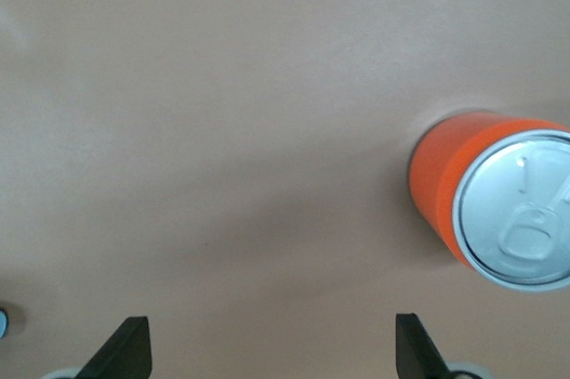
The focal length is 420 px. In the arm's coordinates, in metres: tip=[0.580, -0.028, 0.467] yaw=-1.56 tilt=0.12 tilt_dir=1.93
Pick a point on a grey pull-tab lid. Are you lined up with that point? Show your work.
Grey pull-tab lid: at (540, 205)
Spot straight below the gripper: (325, 159)
Gap right in the picture ≈ 0.221 m
Gap up in the picture ≈ -0.019 m
Picture right, in the arm's axes = (cos(yaw), sin(yaw)) = (cos(-1.56), sin(-1.56)) = (0.011, -1.000)
Picture up, in the arm's axes = (-sin(yaw), cos(yaw)) = (1.000, 0.011)
Move = gap right × picture right + gap up × picture up = 0.221 × (0.011, -1.000) + (-0.019) × (1.000, 0.011) = (-0.017, -0.221) m
Target = tip + move = (0.580, -0.028) + (-0.017, -0.221) = (0.563, -0.249) m
Distance to move = √((-0.017)² + (-0.221)²) = 0.222 m
Lined up (within 0.02 m)? 0.222 ≥ 0.02, so no
